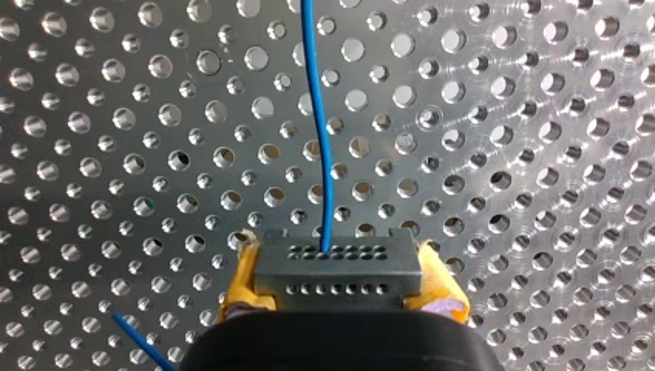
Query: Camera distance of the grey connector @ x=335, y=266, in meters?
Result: 0.117 m
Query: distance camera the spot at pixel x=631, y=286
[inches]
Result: 8.6 in
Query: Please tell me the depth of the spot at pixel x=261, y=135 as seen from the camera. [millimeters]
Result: 201 mm
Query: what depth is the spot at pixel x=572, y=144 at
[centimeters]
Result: 19.9 cm
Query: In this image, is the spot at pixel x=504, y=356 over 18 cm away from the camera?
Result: yes
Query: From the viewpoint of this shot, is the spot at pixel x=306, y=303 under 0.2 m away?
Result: yes
